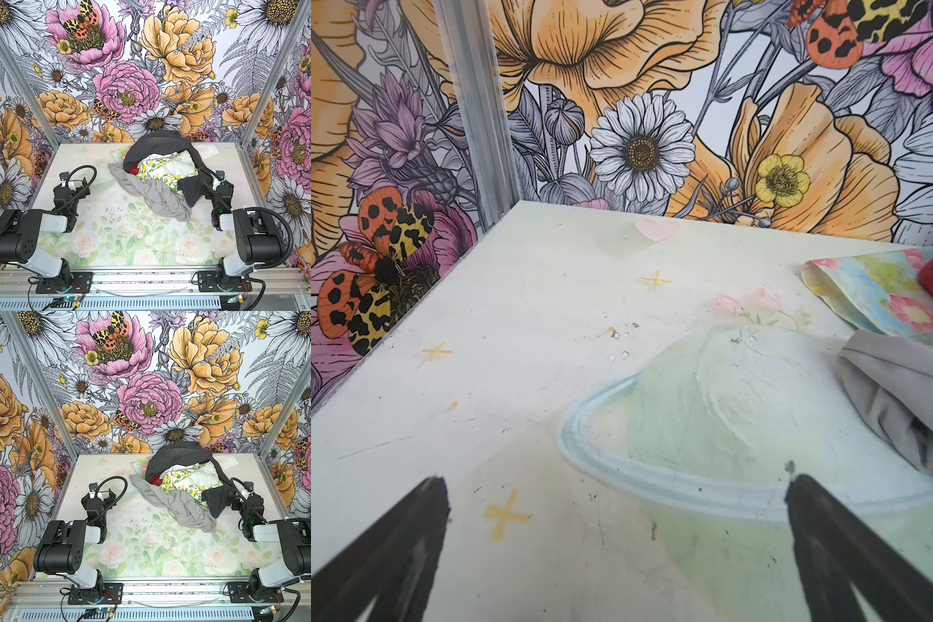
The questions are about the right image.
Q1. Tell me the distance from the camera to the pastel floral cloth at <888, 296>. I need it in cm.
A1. ~30 centimeters

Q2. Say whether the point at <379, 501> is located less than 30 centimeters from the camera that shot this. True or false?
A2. true

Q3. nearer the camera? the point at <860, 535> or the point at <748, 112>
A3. the point at <860, 535>

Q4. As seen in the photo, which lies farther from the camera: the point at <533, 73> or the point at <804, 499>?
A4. the point at <533, 73>

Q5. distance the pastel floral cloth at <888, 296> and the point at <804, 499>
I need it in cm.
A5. ~29 centimeters

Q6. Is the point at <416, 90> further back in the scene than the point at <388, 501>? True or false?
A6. true

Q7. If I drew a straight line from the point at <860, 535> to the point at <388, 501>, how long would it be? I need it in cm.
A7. ~22 centimeters

